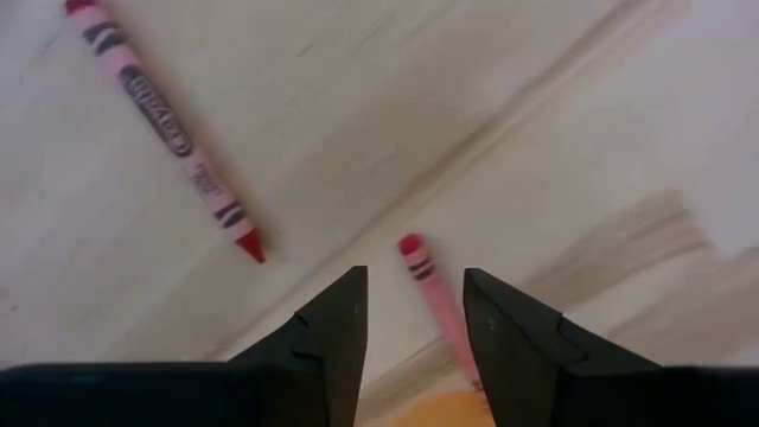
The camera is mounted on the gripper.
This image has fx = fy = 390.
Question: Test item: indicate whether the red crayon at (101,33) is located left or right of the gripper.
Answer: left

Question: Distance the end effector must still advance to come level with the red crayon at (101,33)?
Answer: 0.022 m

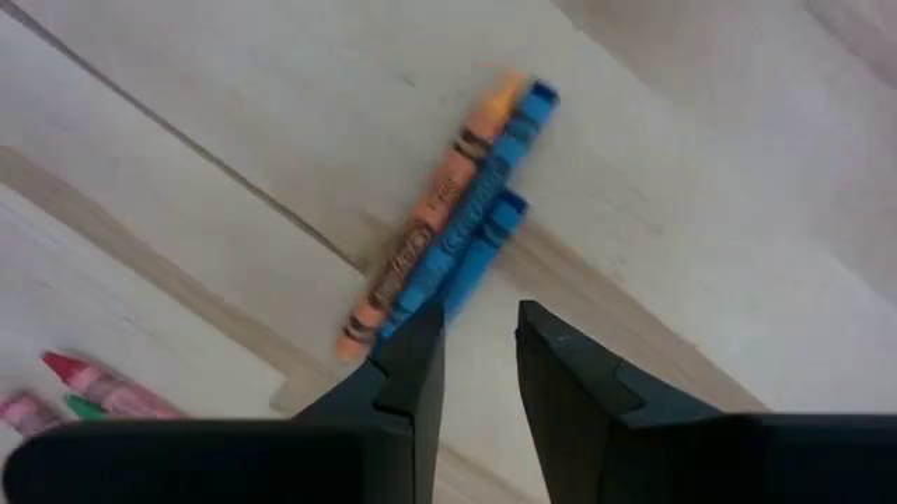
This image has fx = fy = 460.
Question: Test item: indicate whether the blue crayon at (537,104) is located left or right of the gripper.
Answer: right

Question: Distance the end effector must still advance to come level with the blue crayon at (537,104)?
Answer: 0.023 m

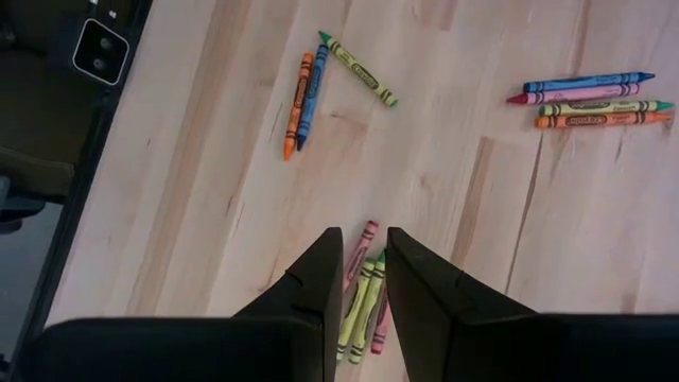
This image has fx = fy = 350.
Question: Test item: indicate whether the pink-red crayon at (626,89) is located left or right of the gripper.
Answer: right

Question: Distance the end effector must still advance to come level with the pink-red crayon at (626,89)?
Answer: 0.168 m

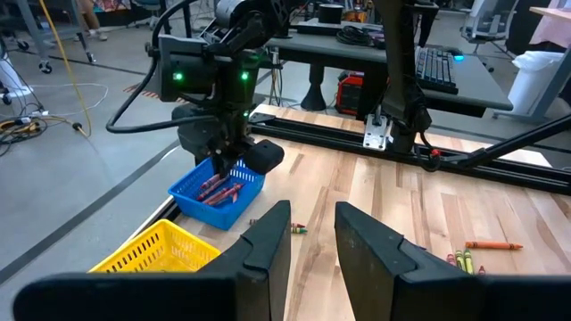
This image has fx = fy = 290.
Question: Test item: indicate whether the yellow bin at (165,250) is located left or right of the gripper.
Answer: left

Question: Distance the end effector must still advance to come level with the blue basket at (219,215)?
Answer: 0.286 m

